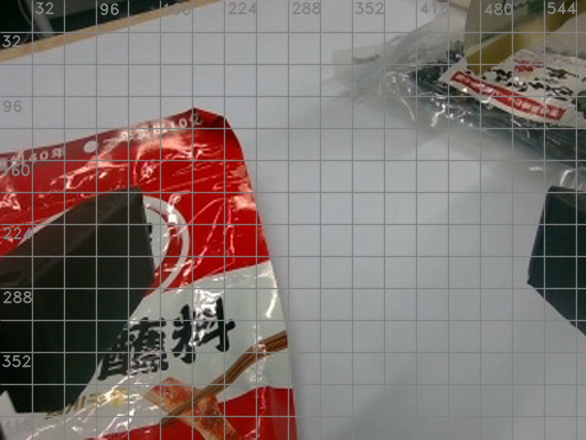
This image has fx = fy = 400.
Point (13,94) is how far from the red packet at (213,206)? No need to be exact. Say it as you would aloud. two hundred twenty-five millimetres
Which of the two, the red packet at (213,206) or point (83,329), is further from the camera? the red packet at (213,206)
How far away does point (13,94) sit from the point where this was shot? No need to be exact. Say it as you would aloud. three hundred fifteen millimetres
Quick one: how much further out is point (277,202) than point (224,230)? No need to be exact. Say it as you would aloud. thirty-three millimetres
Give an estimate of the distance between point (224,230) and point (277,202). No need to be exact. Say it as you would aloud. forty-four millimetres
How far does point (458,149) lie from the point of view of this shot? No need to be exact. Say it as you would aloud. two hundred sixty millimetres
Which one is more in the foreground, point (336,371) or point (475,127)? point (336,371)
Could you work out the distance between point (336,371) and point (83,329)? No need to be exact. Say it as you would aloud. one hundred seventeen millimetres
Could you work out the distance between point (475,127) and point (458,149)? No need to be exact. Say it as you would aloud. twenty-three millimetres
